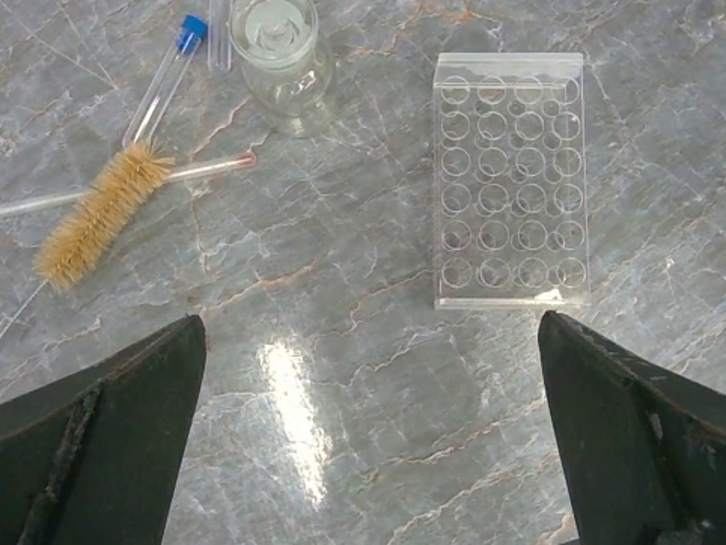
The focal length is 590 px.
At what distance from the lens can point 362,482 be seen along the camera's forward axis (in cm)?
31.8

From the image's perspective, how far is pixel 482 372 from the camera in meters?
0.321

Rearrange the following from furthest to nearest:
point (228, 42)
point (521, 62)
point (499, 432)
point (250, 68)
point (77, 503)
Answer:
point (228, 42) > point (499, 432) > point (521, 62) > point (250, 68) > point (77, 503)

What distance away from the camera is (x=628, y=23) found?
0.334 m

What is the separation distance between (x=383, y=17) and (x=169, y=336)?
0.887 ft

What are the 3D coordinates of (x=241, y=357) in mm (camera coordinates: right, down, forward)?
(-66, 46, 325)

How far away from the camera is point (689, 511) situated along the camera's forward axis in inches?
3.11

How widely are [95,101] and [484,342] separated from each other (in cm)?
26.0

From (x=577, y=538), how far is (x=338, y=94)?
0.906 ft

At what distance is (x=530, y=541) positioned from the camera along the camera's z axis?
313 mm

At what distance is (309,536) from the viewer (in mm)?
317

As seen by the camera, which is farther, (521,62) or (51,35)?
(51,35)

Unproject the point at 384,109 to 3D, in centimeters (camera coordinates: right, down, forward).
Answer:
(1.3, -9.3, 33.4)

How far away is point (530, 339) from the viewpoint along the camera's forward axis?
1.055 feet

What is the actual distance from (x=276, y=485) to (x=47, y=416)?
0.818ft

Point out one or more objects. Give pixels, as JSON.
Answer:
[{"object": "clear tube rack", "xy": [511, 179]}]

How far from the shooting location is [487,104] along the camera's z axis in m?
0.305

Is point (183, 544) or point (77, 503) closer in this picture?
point (77, 503)
